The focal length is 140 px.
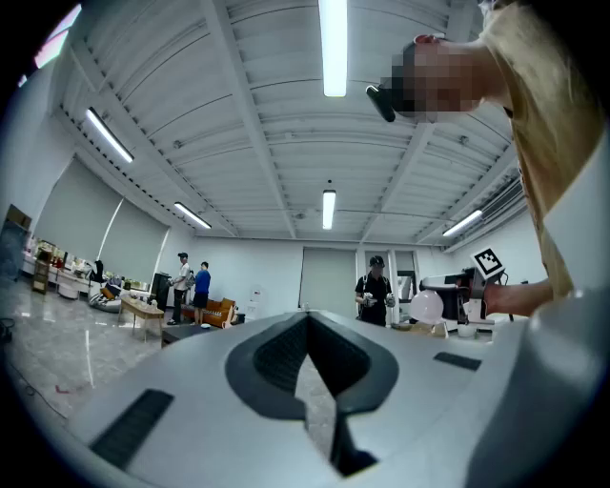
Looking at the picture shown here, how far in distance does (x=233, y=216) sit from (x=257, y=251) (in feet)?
4.012

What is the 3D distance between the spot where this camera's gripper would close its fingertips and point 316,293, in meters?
3.772

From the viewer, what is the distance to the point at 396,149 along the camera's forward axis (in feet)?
4.730

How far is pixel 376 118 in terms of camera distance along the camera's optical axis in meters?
1.150

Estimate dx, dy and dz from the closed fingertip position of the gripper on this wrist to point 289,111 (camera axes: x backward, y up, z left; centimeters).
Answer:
(-107.7, 144.2, 17.3)

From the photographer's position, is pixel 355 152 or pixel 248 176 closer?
pixel 355 152

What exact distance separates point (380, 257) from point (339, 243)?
233.0 centimetres

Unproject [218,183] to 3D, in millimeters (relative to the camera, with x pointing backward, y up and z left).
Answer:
(-2274, 1078, 1575)

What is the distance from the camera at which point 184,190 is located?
2.171m

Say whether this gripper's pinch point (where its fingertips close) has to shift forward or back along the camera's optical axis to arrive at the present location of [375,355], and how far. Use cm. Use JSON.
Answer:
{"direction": "back", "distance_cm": 5.0}

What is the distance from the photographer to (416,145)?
1.198 metres

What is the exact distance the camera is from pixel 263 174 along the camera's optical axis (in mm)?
2098

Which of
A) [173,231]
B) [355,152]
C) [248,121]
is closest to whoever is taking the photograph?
[248,121]

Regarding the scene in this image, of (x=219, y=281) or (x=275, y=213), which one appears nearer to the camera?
(x=275, y=213)

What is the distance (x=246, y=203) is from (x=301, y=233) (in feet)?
5.554

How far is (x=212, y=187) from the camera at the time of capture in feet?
7.750

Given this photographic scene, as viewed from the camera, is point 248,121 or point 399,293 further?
point 399,293

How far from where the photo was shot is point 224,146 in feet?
5.158

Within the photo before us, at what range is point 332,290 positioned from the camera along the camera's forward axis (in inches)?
143.46

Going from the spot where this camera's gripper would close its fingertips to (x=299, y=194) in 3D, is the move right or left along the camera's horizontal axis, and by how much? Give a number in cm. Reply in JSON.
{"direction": "left", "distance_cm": 10.1}

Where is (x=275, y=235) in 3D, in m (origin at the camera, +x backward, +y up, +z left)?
(-3.991, 0.181, 0.822)

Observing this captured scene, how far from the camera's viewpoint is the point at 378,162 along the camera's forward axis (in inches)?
66.43

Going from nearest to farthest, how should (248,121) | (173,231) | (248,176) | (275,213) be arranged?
(248,121) → (248,176) → (275,213) → (173,231)

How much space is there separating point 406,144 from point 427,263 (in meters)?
3.670

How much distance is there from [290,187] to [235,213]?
169.6cm

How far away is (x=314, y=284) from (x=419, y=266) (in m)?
3.117

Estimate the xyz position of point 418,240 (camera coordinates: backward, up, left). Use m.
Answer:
(-3.384, 0.044, -3.197)
